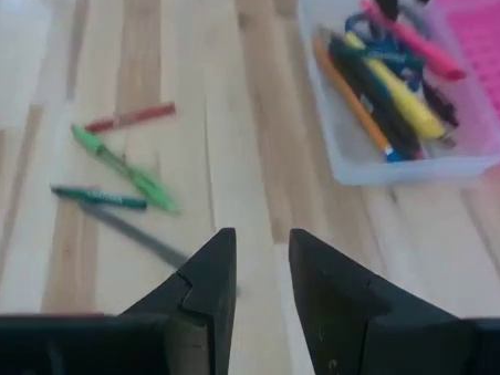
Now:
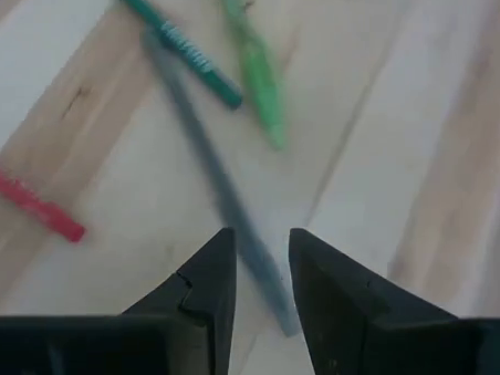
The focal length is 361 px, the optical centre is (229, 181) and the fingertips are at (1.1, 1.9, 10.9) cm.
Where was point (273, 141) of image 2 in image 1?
[173, 211]
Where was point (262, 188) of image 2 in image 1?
[180, 236]
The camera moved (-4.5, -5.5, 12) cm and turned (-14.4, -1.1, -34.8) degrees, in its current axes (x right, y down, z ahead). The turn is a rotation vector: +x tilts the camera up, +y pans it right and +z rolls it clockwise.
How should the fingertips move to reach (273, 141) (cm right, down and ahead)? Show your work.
Same point in image 1: (173, 211)
Lens distortion: small
Without the rotation = (173, 211) rotated by (14.4, 1.1, 34.8) degrees = (199, 89)
Shift in x = 199 − 273 = -74 px
Pixels from centre = 199 − 229 = -30 px
Depth = (focal length × move right − pixels from centre × move ahead) ÷ shift = (361 × (-4.5) − (-30) × 12) ÷ (-74) = (-1624.5 − (-360)) ÷ (-74) = -1264.5 ÷ (-74) = 17.1 cm
Right of the camera = (x − centre x) × depth ÷ focal length = (273 − 229) × 17.1 ÷ 361 = 2.1 cm
Down from the camera = (y − centre y) × depth ÷ focal length = (141 − 181) × 17.1 ÷ 361 = -1.9 cm
Offset = (right, down, depth) − fingertips = (2.1, -1.9, 17.1) − (1.1, 1.9, 10.9) = (1.0, -3.8, 6.2) cm
Between the fingers? no
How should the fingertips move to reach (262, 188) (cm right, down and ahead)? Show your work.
Same point in image 1: (180, 236)
Lens distortion: small
Without the rotation = (180, 236) rotated by (14.4, 1.1, 34.8) degrees = (191, 114)
Shift in y = 114 − 188 = -74 px
Pixels from centre = 114 − 181 = -67 px
Depth = (focal length × move down − pixels from centre × move ahead) ÷ shift = (361 × (-5.5) − (-67) × 12) ÷ (-74) = (-1985.5 − (-804)) ÷ (-74) = -1181.5 ÷ (-74) = 16.0 cm
Right of the camera = (x − centre x) × depth ÷ focal length = (262 − 229) × 16.0 ÷ 361 = 1.5 cm
Down from the camera = (y − centre y) × depth ÷ focal length = (188 − 181) × 16.0 ÷ 361 = 0.3 cm
Offset = (right, down, depth) − fingertips = (1.5, 0.3, 16.0) − (1.1, 1.9, 10.9) = (0.4, -1.6, 5.1) cm
Between the fingers? no
